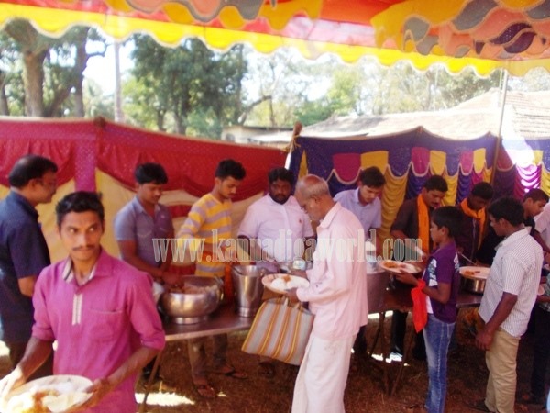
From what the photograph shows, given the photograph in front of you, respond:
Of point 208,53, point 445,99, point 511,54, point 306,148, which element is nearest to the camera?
point 511,54

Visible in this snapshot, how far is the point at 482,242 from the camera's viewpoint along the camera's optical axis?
13.7 feet

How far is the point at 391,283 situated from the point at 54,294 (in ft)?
9.33

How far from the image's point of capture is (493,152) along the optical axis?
25.2 ft

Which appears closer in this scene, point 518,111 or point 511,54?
point 511,54

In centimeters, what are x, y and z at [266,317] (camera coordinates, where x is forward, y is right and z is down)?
(262, -6, 70)

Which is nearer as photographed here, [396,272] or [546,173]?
[396,272]

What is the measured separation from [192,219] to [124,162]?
1725mm

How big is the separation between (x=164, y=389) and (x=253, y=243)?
1.42m

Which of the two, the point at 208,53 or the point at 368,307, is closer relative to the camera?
the point at 368,307

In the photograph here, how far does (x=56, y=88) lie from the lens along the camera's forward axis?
46.3ft

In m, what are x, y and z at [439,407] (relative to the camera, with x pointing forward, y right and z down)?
(2.97, 1.18, 1.44)

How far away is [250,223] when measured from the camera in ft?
12.0

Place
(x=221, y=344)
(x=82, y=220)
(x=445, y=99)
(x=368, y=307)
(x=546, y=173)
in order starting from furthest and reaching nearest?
(x=445, y=99) > (x=546, y=173) > (x=221, y=344) > (x=368, y=307) > (x=82, y=220)

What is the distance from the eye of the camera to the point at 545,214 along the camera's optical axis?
15.2 feet

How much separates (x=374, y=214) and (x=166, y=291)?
2377 millimetres

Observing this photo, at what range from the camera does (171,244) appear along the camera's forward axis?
3197mm

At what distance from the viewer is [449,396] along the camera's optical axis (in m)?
3.64

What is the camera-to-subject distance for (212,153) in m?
4.96

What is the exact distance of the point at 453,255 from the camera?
2.74m

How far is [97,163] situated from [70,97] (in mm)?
16558

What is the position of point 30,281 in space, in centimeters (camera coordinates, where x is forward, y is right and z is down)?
(208, -123, 37)

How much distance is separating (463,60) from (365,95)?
30074 mm
